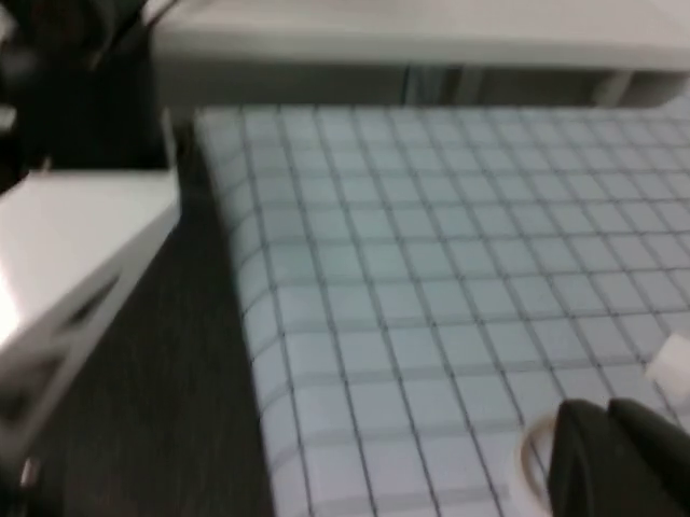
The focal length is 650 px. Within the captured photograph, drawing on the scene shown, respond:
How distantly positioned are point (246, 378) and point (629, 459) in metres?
0.356

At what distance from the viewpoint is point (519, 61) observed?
750 millimetres

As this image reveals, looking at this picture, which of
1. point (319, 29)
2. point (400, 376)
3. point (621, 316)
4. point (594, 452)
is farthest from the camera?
point (319, 29)

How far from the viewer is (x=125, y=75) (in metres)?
0.393

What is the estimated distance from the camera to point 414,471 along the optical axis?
1.311ft

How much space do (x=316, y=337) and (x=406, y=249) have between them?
0.398ft

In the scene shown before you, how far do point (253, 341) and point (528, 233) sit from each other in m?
0.264

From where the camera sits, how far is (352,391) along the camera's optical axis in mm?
432

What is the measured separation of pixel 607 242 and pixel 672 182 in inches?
5.28

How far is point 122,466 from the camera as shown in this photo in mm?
379

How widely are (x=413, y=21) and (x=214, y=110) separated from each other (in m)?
0.252

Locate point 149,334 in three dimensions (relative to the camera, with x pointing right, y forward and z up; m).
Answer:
(-0.127, 0.443, -0.046)

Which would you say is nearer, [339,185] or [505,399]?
[505,399]

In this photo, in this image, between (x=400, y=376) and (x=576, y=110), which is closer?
(x=400, y=376)

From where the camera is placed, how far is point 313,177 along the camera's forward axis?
58.1 cm

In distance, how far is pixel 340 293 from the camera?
49.0 centimetres

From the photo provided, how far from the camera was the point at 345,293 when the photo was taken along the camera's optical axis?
491 mm

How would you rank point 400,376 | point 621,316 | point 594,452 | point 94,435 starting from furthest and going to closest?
1. point 621,316
2. point 400,376
3. point 94,435
4. point 594,452

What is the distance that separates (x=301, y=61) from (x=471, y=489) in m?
0.478

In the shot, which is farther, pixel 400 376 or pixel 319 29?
pixel 319 29

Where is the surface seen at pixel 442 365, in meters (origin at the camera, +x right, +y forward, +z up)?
(0.074, 0.456, -0.070)

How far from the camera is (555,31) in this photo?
744 mm

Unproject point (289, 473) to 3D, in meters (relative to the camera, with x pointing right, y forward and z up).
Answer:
(-0.028, 0.388, -0.123)
